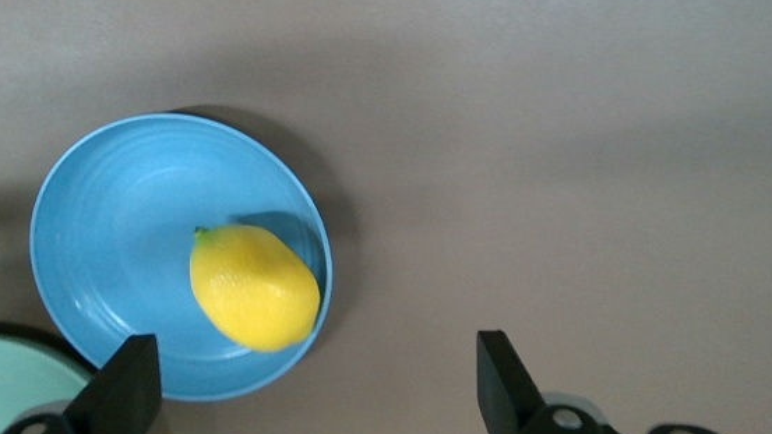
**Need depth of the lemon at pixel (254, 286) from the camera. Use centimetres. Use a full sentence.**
Seen from the camera, the lemon at pixel (254, 286) lies at a depth of 30.0 cm.

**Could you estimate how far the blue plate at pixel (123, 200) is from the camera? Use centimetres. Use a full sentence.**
Seen from the camera, the blue plate at pixel (123, 200) lies at a depth of 35.3 cm.

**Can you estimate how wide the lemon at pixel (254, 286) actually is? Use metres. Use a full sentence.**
The estimated width of the lemon at pixel (254, 286) is 0.072 m.

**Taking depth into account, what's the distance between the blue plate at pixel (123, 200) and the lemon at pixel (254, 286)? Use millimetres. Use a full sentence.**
As the crow flies, the blue plate at pixel (123, 200) to the lemon at pixel (254, 286) is 118 mm.

